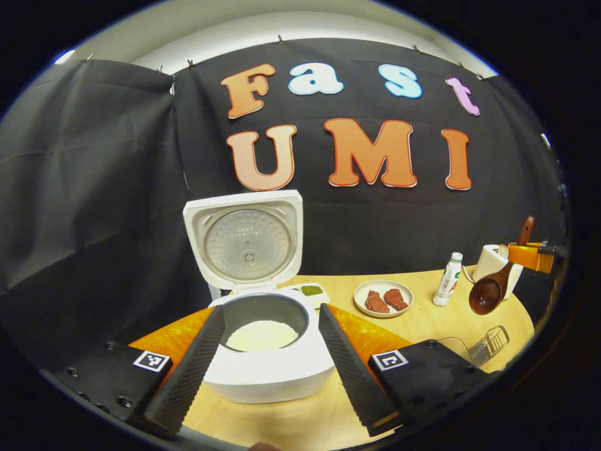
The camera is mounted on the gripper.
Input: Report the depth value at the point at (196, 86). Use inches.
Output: 29.3 inches
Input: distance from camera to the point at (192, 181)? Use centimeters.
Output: 94.1 centimeters
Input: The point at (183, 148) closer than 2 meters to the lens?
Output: yes
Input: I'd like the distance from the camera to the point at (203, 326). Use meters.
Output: 0.100 meters
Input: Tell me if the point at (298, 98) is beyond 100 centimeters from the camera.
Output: no
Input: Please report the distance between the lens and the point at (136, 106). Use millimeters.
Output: 521 millimeters
